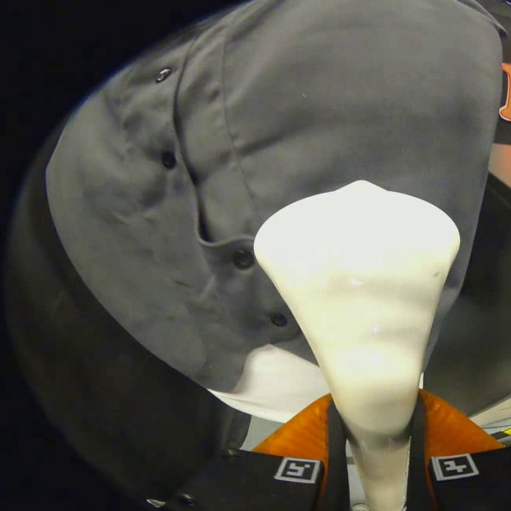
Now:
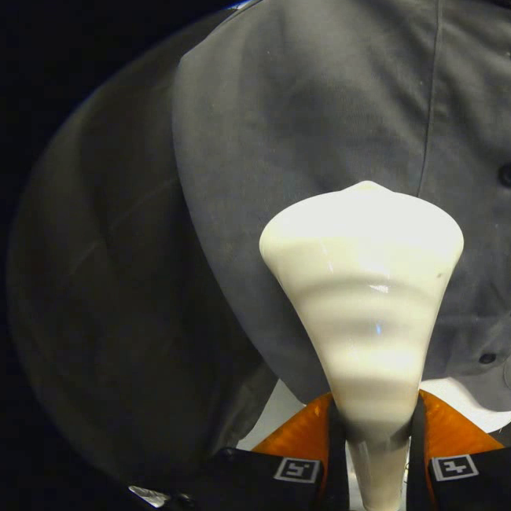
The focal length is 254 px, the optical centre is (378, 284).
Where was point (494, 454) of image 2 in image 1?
on the gripper
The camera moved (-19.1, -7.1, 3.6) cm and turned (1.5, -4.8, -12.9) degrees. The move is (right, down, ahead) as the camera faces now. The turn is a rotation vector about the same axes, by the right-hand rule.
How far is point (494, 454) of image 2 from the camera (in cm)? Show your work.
Same point in image 1: it moves with the camera, so can't triangulate
Estimated depth ≈ 6.3 cm
